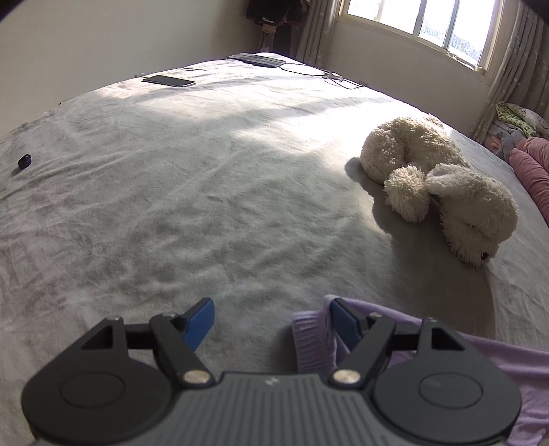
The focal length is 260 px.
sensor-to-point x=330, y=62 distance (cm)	182.7
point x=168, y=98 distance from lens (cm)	50.2
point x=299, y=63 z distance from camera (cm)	112.5
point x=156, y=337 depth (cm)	8.0
